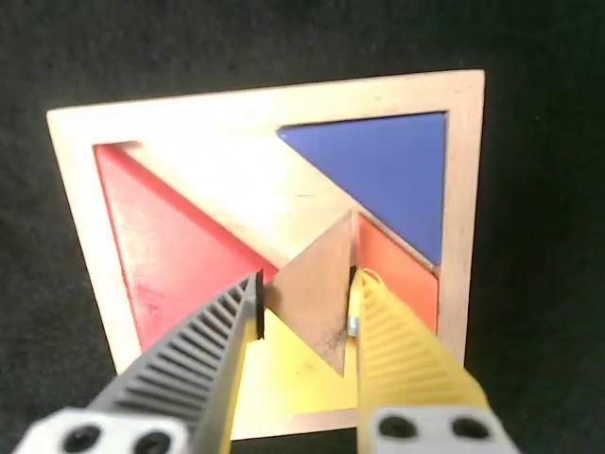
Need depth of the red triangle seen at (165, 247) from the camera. The red triangle seen at (165, 247) lies at roughly 13.3 centimetres from the camera.
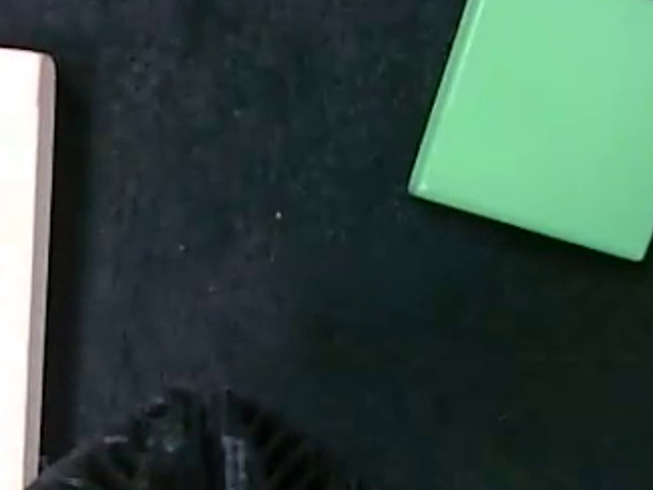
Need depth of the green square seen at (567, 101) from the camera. The green square seen at (567, 101) lies at roughly 13.3 centimetres from the camera.
